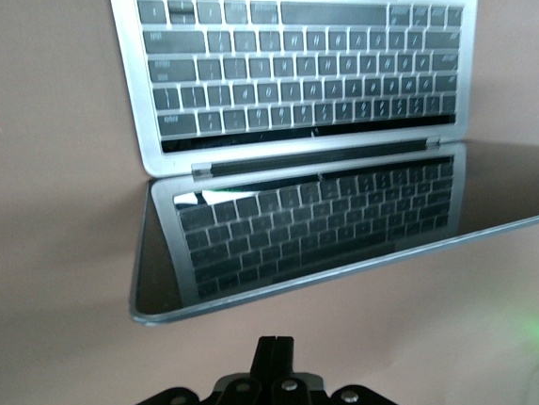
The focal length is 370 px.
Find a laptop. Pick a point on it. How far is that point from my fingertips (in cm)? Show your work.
Where the fingertips would meet: pixel (276, 357), depth ≈ 16.4 cm
Laptop: pixel (301, 116), depth ≈ 30.3 cm
Ahead = object depth − fingertip depth = 30.3 − 16.4 = 13.9 cm
Right of the fingertips ≈ 1.2 cm
Down from the fingertips ≈ -14.8 cm
Straight-line distance = √(ahead² + right² + down²) = √(13.9² + 1.2² + (-14.8)²) = 20.3 cm
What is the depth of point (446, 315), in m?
0.447
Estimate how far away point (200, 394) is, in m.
0.352
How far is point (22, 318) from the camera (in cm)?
27.5
